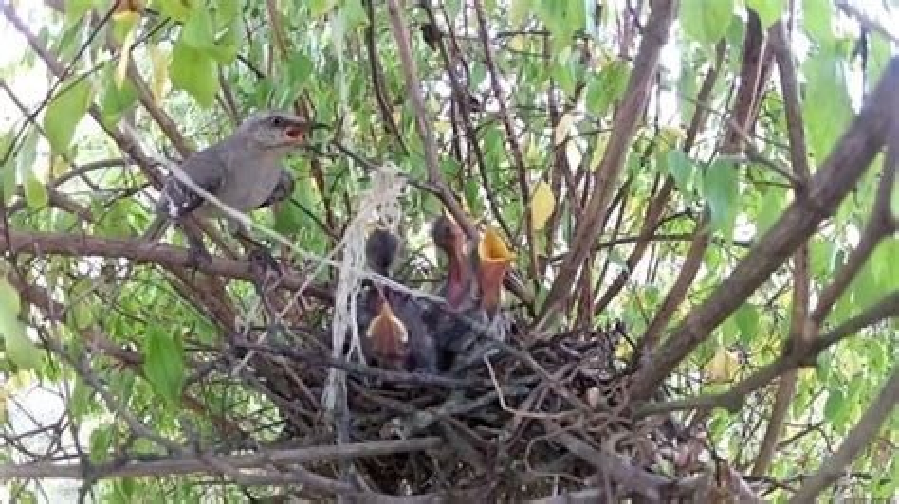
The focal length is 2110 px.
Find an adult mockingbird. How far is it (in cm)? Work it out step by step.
Location: (234, 175)
Edge pixels: (145, 237), (308, 122)
Size in pixels = √((308 − 145)² + (237 − 122)²) = 199 px
Actual size ≈ 14.5 cm
Depth = focal length × actual size / size in pixels = 2110 × 14.5 / 199 = 153.7 cm
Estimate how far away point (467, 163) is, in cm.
157.0
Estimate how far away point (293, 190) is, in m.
1.56
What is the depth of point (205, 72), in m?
1.11
